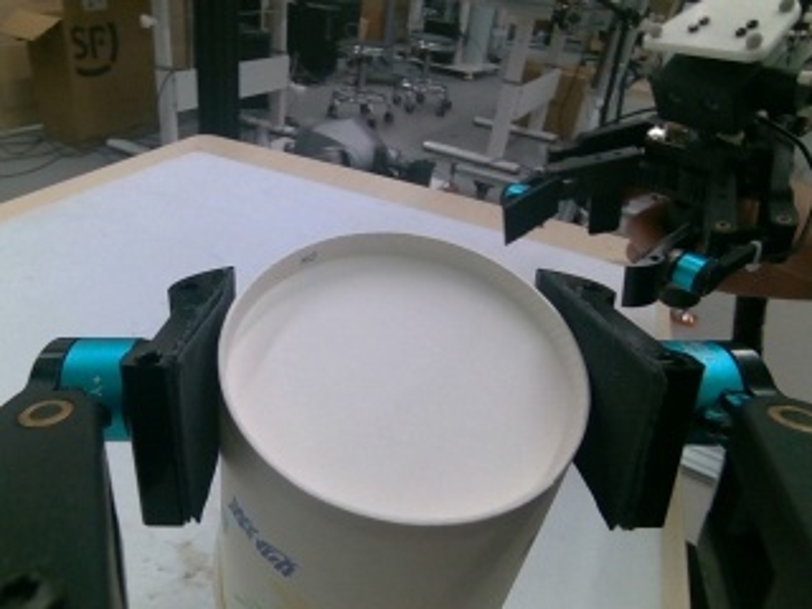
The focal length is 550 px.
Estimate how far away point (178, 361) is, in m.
0.075
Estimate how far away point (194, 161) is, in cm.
61.7
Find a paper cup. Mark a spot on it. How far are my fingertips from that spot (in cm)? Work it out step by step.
Where the fingertips would meet: at (382, 340), depth ≈ 11.4 cm
Paper cup: at (404, 369), depth ≈ 8.7 cm
Ahead = object depth - fingertip depth = 8.7 - 11.4 = -2.7 cm
Right of the fingertips ≈ 0.1 cm
Down from the fingertips ≈ 0.3 cm
Total distance = √(ahead² + right² + down²) = √((-2.7)² + 0.1² + 0.3²) = 2.7 cm
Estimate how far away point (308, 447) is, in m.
0.076
